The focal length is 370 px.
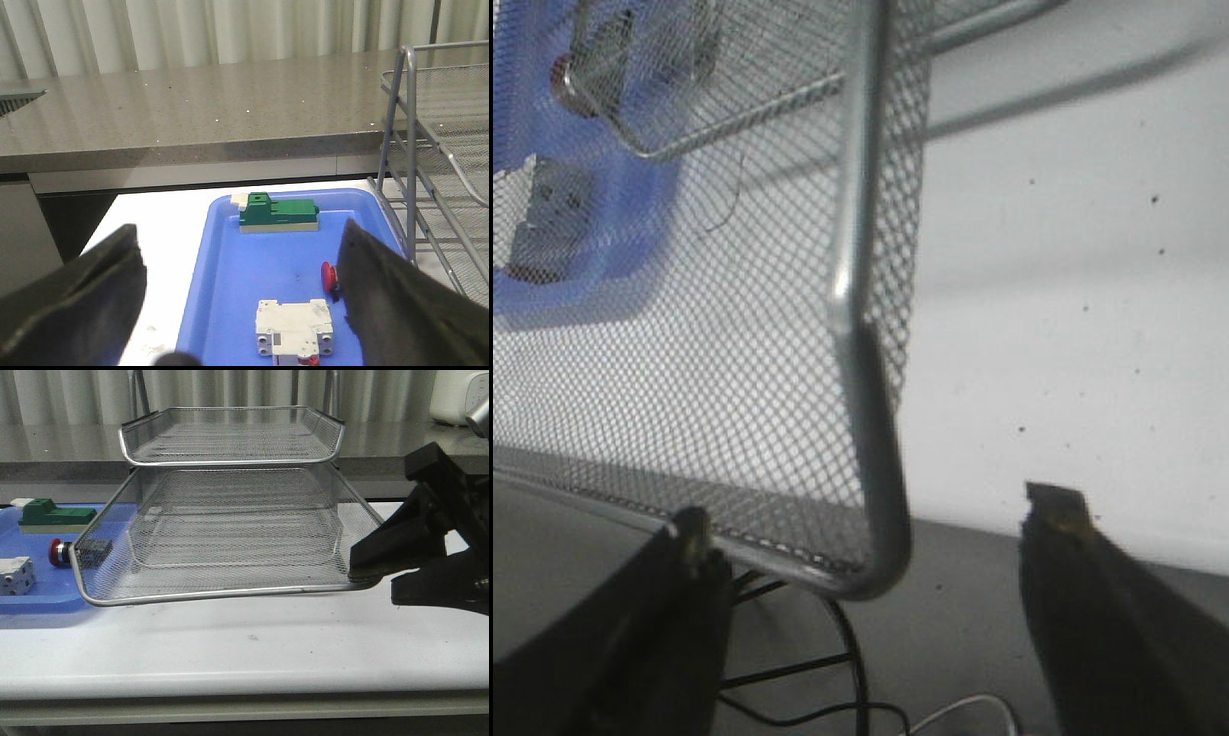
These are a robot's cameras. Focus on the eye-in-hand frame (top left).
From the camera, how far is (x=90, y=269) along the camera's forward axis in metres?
0.080

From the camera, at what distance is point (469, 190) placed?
1.118ft

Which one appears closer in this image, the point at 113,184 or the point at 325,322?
the point at 325,322

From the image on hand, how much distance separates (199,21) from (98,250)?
1.210 meters

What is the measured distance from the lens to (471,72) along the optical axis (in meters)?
0.606

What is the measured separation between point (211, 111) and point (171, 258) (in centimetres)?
37.7

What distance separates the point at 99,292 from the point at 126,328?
2.0 cm

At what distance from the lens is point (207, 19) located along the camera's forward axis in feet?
3.936

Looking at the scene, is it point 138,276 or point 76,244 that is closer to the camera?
point 138,276

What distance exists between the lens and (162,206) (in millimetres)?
676

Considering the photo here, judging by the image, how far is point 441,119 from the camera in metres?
0.506

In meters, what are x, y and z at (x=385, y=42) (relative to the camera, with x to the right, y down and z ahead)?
(0.443, -0.392, 1.192)

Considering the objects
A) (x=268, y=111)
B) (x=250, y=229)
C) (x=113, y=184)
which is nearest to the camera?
(x=250, y=229)

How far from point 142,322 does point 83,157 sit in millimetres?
368

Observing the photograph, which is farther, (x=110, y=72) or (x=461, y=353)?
(x=110, y=72)

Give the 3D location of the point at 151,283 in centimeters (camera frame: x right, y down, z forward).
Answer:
(-12.6, 15.9, 50.6)

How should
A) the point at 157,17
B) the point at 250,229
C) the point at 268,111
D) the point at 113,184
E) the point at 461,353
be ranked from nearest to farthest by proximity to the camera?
the point at 461,353 < the point at 250,229 < the point at 113,184 < the point at 268,111 < the point at 157,17

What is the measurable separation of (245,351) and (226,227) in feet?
0.726

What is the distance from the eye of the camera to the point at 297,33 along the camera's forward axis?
121.0 centimetres

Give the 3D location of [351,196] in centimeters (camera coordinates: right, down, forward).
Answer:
(16.9, 4.8, 59.6)

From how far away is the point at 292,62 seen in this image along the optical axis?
1155 millimetres

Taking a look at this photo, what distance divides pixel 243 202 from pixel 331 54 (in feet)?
2.687

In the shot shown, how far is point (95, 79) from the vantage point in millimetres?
1207
